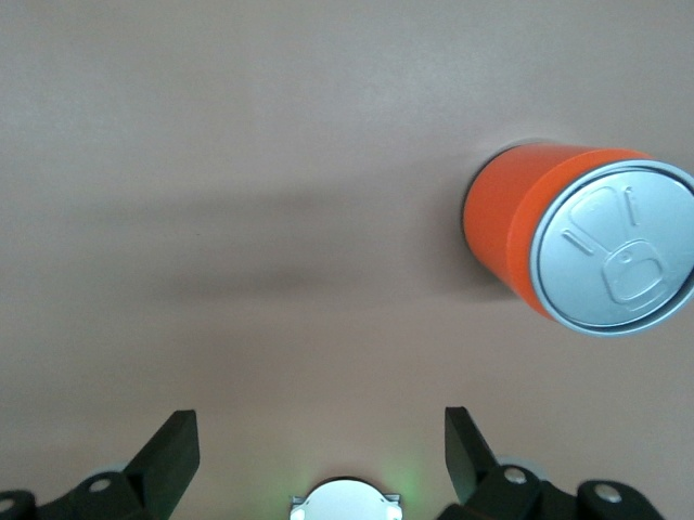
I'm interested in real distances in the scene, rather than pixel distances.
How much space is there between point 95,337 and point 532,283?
60.9 centimetres

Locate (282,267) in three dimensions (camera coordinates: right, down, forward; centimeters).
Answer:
(-9.5, 0.8, 59.4)

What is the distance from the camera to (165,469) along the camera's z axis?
0.409 feet

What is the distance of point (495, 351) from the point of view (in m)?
0.63

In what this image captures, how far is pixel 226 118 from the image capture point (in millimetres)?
534

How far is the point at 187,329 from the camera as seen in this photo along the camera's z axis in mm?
623

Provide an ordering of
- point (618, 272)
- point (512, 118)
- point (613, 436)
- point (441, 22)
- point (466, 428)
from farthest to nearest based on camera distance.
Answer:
point (613, 436) > point (512, 118) > point (441, 22) > point (618, 272) > point (466, 428)

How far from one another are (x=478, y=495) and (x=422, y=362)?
0.55 meters

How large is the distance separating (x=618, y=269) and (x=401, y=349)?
329mm

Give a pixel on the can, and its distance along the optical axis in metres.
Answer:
(575, 249), 0.372 metres

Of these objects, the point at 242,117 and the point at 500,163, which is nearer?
the point at 500,163

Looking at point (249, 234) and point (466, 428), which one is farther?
point (249, 234)

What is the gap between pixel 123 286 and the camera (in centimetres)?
60.2

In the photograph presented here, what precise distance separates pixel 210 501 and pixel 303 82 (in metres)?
0.69

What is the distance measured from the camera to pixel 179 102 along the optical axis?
528 millimetres

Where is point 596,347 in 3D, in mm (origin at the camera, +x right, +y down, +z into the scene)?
(374, 129, 629)

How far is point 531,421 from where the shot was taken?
2.194ft

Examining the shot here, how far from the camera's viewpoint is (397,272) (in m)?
0.59
